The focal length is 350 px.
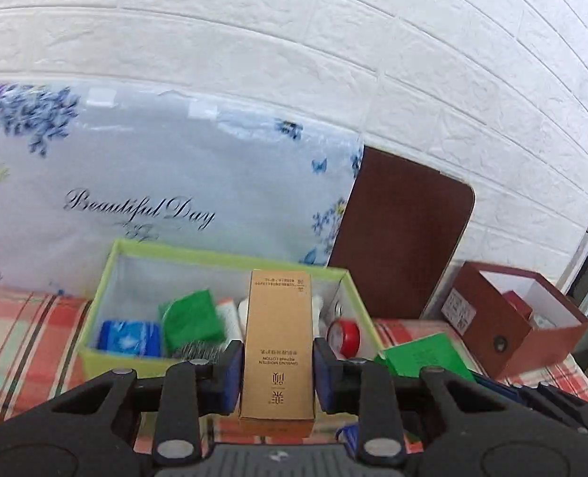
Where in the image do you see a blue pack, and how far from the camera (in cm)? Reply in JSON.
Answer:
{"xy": [126, 336], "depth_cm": 28.3}

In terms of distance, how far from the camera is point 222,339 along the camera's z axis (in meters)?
0.320

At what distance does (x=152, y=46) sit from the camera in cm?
29.8

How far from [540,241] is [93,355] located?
30.41 inches

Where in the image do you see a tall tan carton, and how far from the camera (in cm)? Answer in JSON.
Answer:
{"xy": [278, 319], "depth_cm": 14.7}

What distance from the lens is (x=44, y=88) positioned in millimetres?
268

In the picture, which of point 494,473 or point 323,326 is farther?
point 323,326

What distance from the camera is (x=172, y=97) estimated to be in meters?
0.320

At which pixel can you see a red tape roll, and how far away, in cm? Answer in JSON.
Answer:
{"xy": [344, 333], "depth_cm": 36.6}

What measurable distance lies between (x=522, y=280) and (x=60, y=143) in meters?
0.821

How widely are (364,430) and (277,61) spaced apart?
14.19 inches

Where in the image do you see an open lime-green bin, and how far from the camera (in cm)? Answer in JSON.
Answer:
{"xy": [132, 248], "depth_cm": 35.6}

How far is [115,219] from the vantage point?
350mm

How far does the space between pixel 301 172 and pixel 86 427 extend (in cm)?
35.1

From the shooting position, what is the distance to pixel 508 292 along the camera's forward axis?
625 mm

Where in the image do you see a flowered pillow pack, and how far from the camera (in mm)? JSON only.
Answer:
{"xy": [140, 178], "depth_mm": 338}

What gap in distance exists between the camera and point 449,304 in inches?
21.92

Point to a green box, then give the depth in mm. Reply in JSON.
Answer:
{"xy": [193, 319], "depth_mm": 330}

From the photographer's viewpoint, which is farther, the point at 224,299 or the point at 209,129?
the point at 224,299

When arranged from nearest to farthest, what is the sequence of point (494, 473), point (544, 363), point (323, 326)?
1. point (494, 473)
2. point (323, 326)
3. point (544, 363)

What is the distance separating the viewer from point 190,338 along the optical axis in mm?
311

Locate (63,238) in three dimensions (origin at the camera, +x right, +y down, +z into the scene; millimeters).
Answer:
(-263, -3, 342)

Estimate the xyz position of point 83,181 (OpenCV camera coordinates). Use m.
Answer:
(-0.221, -0.063, 0.320)
